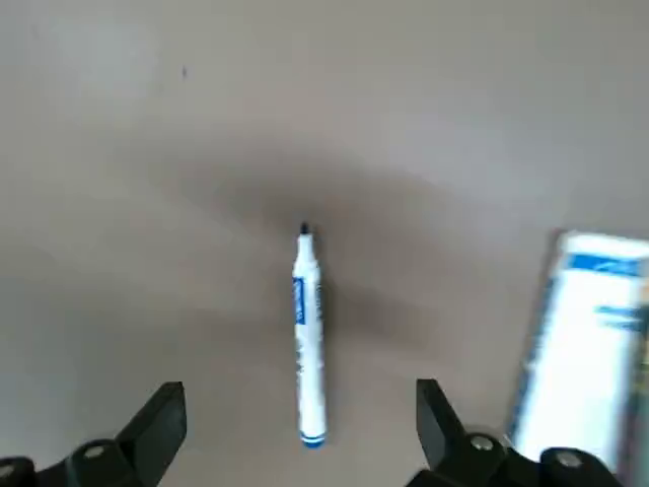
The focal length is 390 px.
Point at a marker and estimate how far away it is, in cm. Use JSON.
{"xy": [311, 421], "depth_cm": 23.9}
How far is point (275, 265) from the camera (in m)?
0.24
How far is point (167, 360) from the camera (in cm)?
26.3
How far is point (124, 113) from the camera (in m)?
0.24
